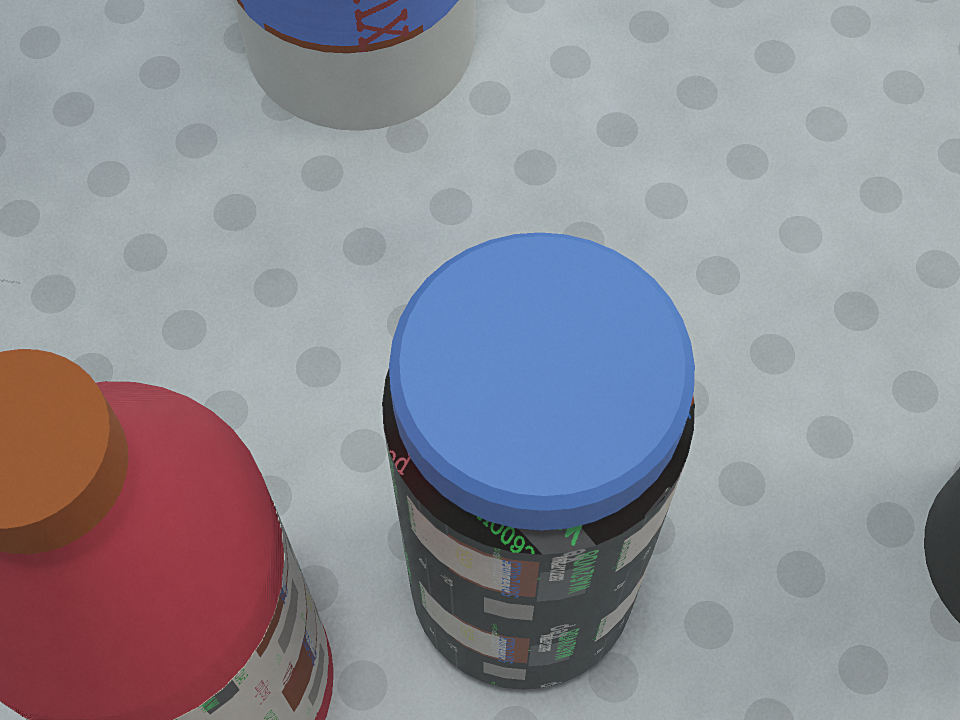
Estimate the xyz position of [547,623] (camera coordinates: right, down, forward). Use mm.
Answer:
(15, 58, 310)

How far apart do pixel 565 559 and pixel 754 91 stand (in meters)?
0.239

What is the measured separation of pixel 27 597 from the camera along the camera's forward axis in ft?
0.778

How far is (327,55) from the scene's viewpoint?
41.7 cm

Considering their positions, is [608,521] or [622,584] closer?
[608,521]

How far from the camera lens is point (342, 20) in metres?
0.402

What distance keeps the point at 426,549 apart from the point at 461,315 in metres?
0.058

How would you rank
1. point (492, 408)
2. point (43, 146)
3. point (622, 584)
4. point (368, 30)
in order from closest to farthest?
point (492, 408) < point (622, 584) < point (368, 30) < point (43, 146)

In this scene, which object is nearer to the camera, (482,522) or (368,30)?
(482,522)

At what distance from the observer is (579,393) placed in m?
0.255

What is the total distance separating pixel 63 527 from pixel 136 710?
5.2cm

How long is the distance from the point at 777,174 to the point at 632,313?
0.658 feet

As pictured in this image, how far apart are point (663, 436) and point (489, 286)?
1.69 inches

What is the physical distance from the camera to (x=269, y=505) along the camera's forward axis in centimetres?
27.1

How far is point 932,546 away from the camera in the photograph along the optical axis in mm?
386

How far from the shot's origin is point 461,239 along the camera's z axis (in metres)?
0.435

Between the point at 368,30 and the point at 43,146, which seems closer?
the point at 368,30

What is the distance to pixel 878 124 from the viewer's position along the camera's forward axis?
452 mm

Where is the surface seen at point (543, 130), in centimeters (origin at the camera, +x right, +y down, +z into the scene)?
(2.0, -7.3, 45.2)

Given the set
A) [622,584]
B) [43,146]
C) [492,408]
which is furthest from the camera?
[43,146]

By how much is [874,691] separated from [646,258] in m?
0.142

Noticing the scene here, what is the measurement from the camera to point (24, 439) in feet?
0.720

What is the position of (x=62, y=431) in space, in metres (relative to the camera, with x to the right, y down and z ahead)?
(-0.065, 0.011, 0.220)
